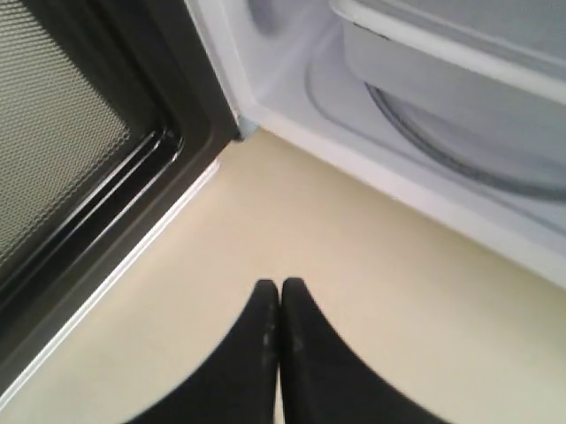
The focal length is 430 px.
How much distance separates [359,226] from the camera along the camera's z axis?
30.0cm

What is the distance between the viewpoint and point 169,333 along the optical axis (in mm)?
285

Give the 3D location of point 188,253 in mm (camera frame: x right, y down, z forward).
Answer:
(-65, 42, 306)

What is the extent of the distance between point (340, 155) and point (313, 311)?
19.5cm

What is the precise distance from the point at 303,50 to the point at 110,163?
0.495 feet

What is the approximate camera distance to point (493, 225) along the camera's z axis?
0.24m

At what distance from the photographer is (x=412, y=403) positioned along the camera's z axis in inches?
2.56

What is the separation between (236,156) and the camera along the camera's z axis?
1.106 ft

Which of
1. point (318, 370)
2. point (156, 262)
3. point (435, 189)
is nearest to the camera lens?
point (318, 370)

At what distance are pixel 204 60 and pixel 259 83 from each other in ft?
0.14

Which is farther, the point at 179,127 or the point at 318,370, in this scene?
the point at 179,127

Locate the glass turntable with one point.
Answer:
(460, 162)

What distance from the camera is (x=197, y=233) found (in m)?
0.31

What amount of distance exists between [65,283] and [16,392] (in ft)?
0.28

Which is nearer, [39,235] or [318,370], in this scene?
[318,370]

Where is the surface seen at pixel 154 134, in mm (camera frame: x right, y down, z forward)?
(-84, -39, 288)

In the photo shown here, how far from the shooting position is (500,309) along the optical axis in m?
0.26

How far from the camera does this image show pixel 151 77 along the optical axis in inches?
9.09
